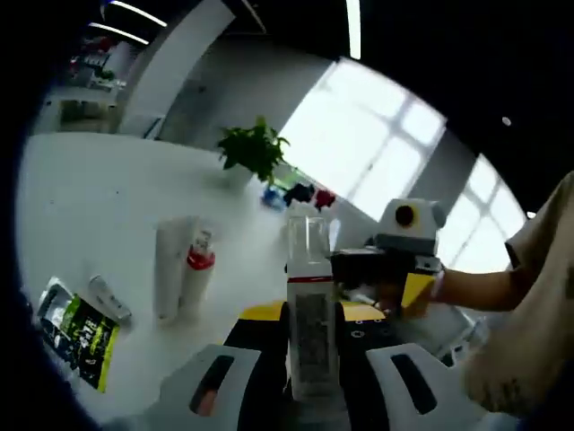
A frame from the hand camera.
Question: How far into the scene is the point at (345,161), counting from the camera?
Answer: 212.8 cm

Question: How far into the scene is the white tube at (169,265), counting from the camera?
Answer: 16.0 cm

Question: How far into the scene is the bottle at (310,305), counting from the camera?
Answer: 10.2 cm

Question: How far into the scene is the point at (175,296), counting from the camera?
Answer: 19.2 cm

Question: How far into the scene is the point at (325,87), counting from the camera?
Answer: 201.7 cm

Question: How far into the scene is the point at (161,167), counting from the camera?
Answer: 59.9 cm

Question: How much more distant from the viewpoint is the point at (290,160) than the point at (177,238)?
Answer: 209.3 cm

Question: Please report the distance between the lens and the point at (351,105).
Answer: 200.1 cm

